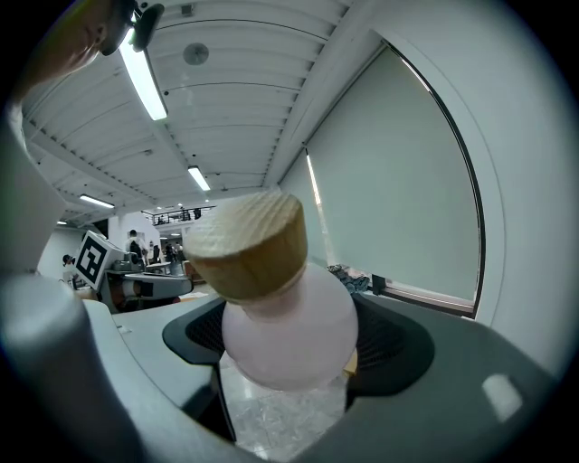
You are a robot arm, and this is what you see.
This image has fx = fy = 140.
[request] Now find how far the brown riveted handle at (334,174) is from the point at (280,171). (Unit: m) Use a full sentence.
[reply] I can't see the brown riveted handle here.
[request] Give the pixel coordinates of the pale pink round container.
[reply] (289,334)
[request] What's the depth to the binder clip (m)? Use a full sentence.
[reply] I can't see the binder clip here.
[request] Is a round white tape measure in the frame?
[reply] nope
